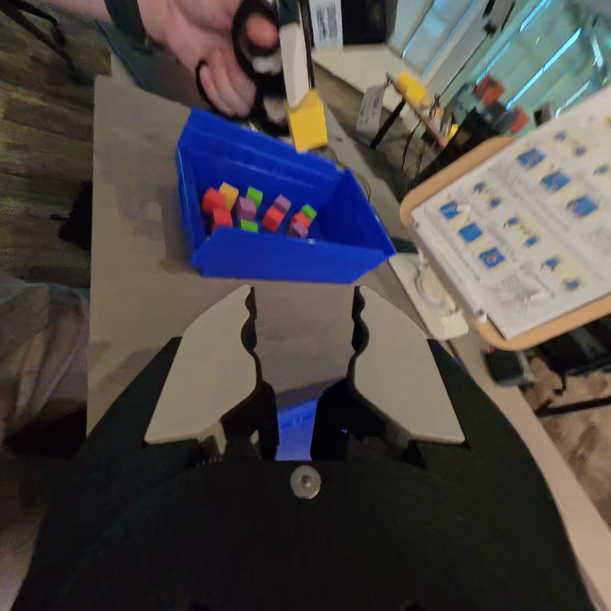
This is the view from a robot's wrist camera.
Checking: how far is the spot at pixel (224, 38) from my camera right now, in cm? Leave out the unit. 22
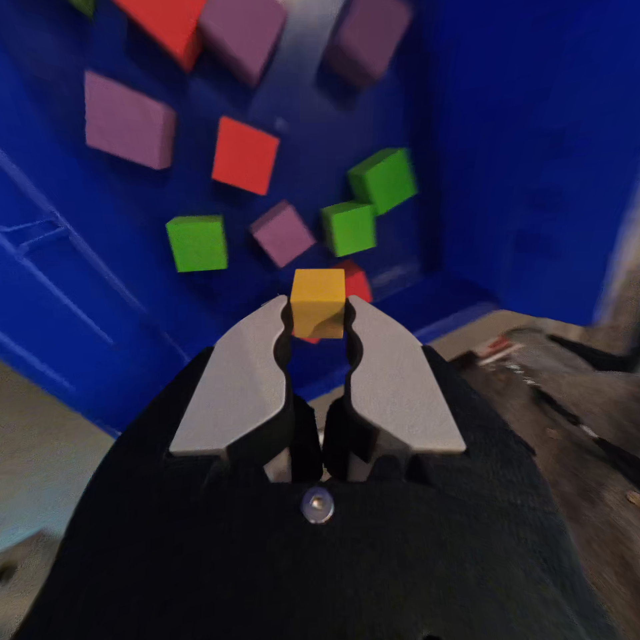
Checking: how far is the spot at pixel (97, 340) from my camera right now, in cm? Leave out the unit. 10
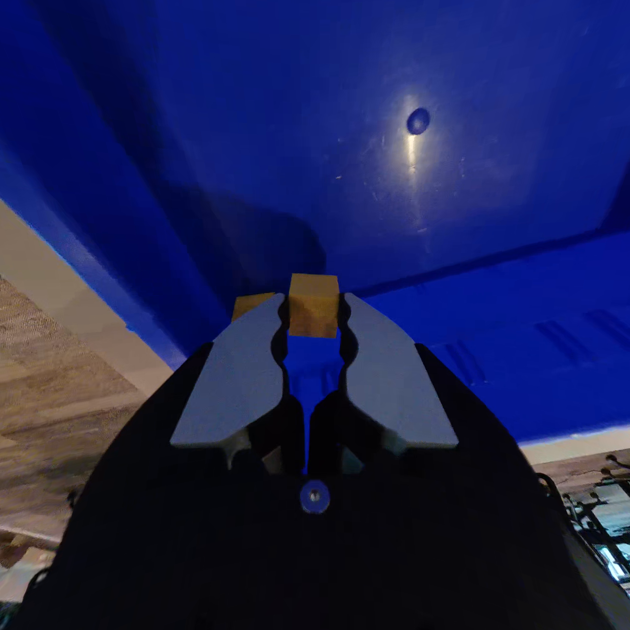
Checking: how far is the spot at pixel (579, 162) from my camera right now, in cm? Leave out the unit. 14
